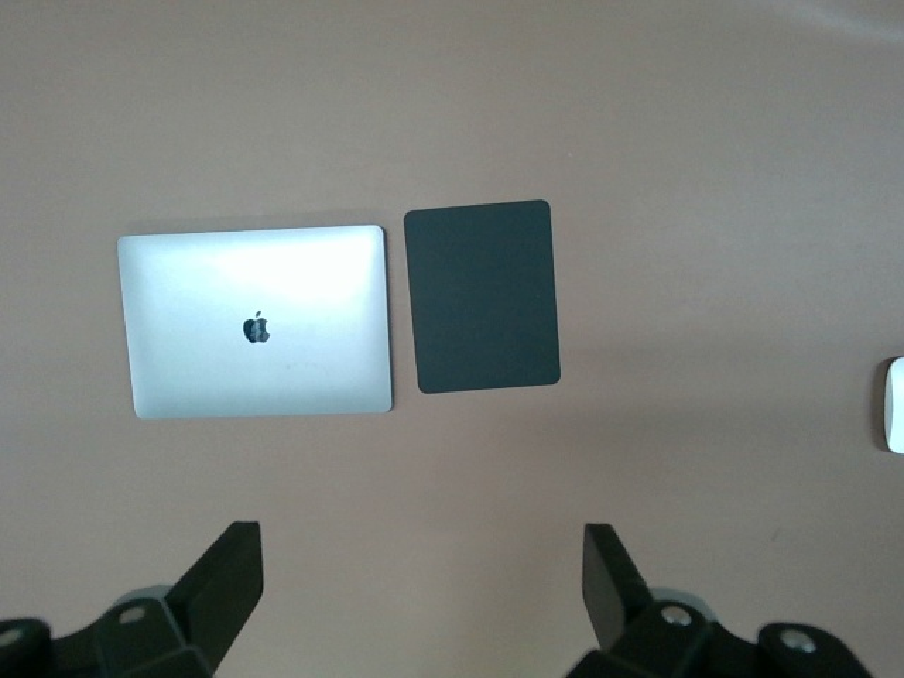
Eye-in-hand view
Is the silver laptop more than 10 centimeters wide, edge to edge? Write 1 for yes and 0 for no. 1
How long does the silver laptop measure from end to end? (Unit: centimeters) approx. 30.6 centimeters
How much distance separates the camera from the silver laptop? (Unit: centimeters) approx. 62.4 centimeters
